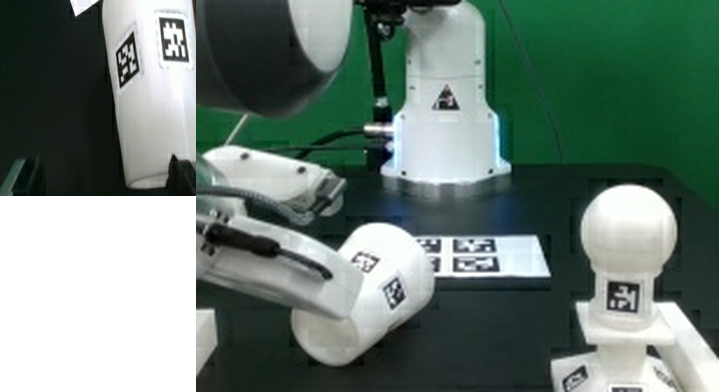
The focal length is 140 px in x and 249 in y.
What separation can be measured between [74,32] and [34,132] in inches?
4.11

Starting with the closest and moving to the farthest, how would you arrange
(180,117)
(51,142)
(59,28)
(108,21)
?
(180,117), (108,21), (51,142), (59,28)

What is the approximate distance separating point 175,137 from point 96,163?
8.5 cm

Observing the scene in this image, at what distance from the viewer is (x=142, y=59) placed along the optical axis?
4.08 inches

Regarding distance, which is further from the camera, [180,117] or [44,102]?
[44,102]

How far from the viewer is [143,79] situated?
0.10 metres

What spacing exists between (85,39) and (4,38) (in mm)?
146

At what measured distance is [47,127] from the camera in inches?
6.87

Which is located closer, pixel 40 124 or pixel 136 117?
pixel 136 117

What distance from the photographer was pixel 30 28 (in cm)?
24.0

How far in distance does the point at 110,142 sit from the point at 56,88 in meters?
0.09

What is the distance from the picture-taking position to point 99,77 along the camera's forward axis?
188 mm

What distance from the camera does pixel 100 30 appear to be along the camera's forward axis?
21.6 cm

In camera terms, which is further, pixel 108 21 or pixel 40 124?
pixel 40 124

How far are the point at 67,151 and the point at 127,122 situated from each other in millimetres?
83

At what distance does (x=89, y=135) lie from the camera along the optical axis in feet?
0.54

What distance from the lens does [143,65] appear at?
10.3 cm

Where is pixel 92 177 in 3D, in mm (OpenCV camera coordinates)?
(-8, 49, 148)

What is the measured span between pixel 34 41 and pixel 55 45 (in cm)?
3.9

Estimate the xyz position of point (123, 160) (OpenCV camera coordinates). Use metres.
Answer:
(0.019, 0.029, 0.110)

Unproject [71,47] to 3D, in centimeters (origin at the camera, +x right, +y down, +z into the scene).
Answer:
(-4.3, -4.2, 21.2)

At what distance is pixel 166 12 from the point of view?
10.6 centimetres

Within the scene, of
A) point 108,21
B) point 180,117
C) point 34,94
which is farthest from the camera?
point 34,94
